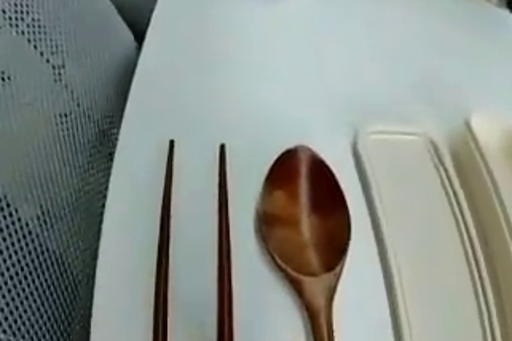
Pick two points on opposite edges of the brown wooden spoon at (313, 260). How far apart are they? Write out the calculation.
Physical size ≈ 3.1 cm
Opposite edges: (271, 260), (345, 260)
Size in pixels = 345 - 271 = 74 px
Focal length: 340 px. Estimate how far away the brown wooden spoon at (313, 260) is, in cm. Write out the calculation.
Depth = focal length * physical size / size in pixels = 340 * 3.1 / 74 = 14.2 cm
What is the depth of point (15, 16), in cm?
12.0
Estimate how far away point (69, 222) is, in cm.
15.5
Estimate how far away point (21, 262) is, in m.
0.122
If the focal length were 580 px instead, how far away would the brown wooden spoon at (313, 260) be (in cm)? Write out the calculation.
Depth = focal length * physical size / size in pixels = 580 * 3.1 / 74 = 24.3 cm
